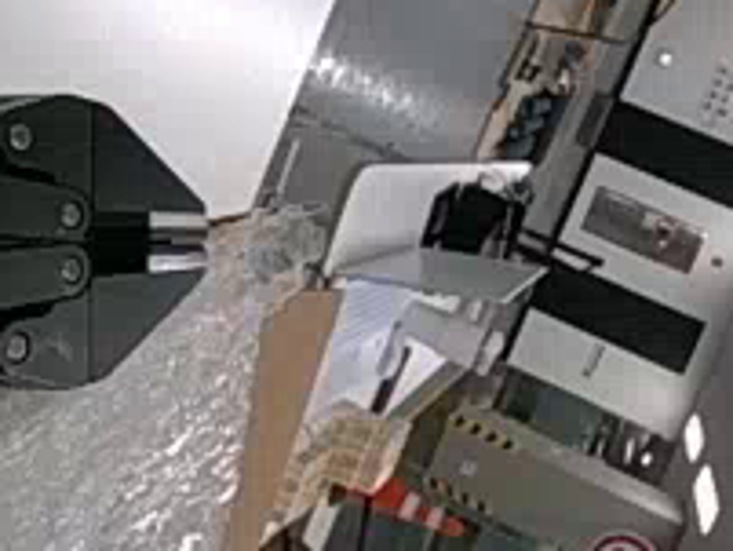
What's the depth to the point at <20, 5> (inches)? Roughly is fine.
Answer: 13 in
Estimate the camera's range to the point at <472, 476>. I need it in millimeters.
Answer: 8282 mm
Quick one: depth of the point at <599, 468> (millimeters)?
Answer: 8274 mm
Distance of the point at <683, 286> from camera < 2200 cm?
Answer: Yes
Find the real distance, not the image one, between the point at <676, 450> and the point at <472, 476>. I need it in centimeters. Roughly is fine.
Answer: 330 cm
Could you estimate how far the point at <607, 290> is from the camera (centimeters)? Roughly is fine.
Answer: 1039 cm
